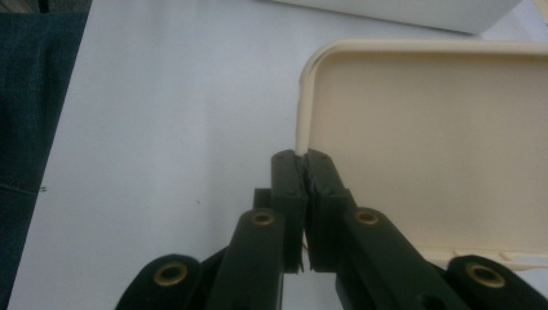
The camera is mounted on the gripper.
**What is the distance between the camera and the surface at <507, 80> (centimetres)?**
about 11.8 centimeters

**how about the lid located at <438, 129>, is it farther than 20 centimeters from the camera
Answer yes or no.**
no

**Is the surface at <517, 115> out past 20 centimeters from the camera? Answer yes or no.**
no

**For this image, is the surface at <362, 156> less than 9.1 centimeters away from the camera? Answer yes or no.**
no

